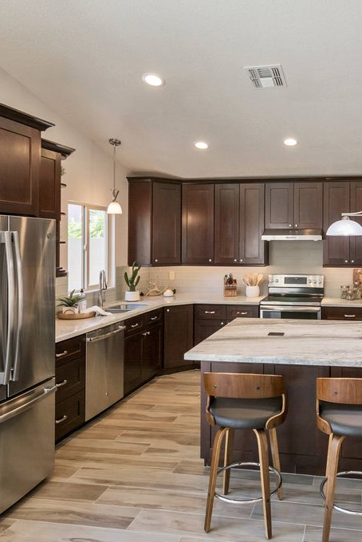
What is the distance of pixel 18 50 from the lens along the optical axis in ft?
14.3

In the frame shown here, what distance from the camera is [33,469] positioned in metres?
3.52

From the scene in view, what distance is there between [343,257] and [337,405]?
4.18 meters

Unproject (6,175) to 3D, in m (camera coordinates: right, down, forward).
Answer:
(-1.02, -0.56, 3.33)

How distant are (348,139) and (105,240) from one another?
2.99 metres

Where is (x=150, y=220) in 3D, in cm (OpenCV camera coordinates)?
(-39, -65, 731)

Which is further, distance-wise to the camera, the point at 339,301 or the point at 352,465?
the point at 339,301

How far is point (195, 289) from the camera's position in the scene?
794cm

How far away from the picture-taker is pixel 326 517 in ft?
9.58

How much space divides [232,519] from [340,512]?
0.64m

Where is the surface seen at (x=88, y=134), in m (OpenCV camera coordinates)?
(-1.00, -1.48, 6.15)

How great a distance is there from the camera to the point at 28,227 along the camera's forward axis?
3379 mm

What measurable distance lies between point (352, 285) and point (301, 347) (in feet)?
13.3

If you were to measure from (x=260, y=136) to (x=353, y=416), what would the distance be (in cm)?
369

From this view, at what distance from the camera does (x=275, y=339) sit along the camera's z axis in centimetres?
399

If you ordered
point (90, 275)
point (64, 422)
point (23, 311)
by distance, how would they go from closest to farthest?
point (23, 311) < point (64, 422) < point (90, 275)

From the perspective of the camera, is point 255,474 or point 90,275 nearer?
point 255,474

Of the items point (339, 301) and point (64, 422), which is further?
point (339, 301)

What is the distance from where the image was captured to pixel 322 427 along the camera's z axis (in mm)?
3059

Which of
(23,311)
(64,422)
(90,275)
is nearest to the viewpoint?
(23,311)

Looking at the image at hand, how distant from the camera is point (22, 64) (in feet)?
14.9

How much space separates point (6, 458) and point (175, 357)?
12.9 ft

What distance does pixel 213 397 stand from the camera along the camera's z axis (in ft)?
10.8
